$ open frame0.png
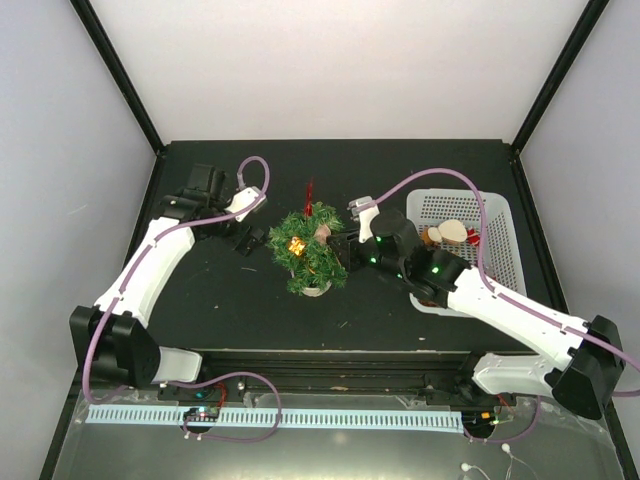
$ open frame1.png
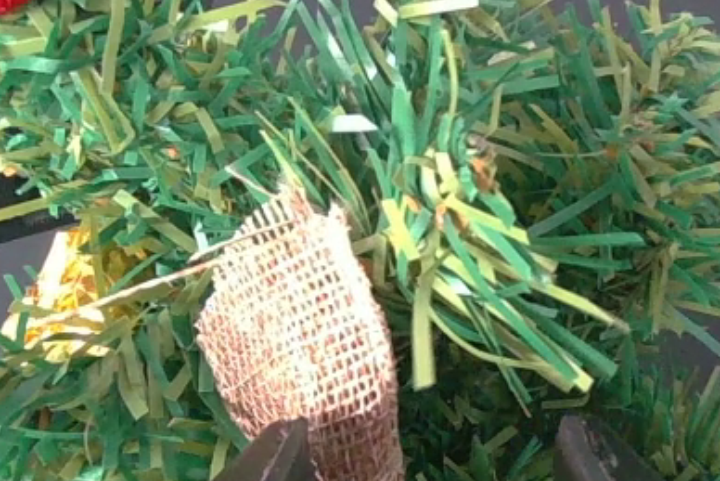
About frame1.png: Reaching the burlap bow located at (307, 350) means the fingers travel 16 mm left, 14 mm up and 3 mm forward.
